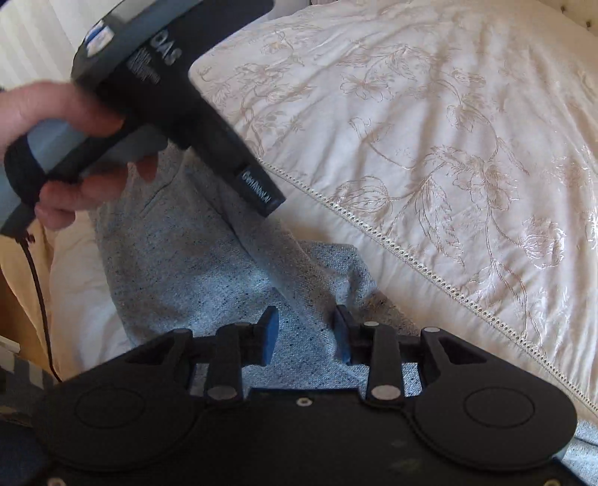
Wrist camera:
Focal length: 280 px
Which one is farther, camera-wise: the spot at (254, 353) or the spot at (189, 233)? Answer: spot at (189, 233)
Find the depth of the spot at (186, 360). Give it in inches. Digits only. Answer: 2.8
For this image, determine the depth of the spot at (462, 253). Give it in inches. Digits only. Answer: 8.1
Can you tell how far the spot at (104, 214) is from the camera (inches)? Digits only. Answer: 8.5
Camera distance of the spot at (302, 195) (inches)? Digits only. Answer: 9.9
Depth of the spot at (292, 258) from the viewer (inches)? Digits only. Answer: 6.2
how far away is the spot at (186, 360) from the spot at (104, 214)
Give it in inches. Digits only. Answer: 8.9
